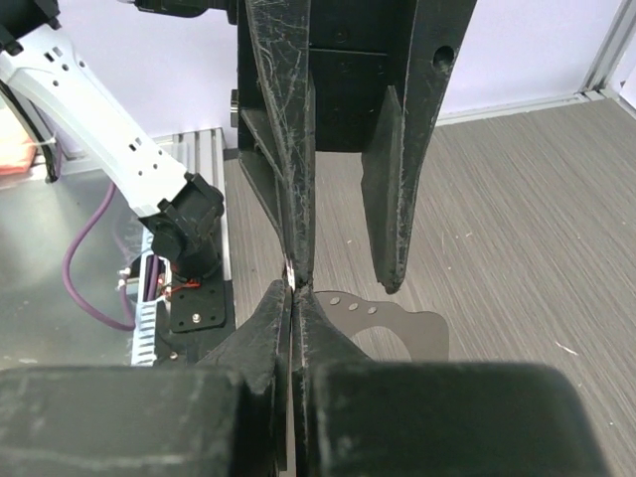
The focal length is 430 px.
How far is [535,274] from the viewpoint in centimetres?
56.2

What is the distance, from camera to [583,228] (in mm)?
608

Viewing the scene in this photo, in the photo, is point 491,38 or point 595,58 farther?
point 595,58

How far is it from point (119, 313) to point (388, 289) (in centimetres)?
49.4

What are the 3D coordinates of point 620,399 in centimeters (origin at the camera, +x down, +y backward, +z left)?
(17.0, -45.9, -31.8)

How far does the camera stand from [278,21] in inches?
5.23

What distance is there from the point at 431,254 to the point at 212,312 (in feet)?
0.986

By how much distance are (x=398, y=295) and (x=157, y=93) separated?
522 mm

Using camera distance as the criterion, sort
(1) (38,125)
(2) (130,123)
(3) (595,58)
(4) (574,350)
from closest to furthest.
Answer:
(2) (130,123) → (4) (574,350) → (1) (38,125) → (3) (595,58)

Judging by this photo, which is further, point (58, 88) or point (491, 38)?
point (491, 38)

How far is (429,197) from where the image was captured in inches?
25.91

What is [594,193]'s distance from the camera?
649 millimetres

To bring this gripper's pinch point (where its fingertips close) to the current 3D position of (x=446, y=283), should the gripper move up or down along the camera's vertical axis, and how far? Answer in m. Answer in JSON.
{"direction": "down", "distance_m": 0.038}

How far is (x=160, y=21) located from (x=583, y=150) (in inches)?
27.36

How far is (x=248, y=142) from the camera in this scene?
0.608 ft

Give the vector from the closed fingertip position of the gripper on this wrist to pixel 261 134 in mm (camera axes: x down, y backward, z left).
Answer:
(-61, -21, 13)

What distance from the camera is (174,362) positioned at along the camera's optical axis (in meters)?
0.500

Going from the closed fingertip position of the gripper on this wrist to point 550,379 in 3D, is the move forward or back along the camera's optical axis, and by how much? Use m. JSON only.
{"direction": "back", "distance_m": 0.113}

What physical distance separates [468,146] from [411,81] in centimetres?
63.0

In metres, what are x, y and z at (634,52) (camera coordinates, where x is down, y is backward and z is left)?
(-0.326, -0.771, -0.553)

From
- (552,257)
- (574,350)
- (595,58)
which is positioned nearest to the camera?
(574,350)

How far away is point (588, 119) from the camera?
29.92 inches

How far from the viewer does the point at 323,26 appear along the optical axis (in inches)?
6.18

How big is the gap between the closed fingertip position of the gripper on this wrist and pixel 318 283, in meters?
0.421

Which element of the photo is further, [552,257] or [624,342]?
[552,257]

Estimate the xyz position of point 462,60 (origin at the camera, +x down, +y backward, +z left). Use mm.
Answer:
(-321, -784, -259)

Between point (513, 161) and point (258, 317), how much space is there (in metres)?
0.689
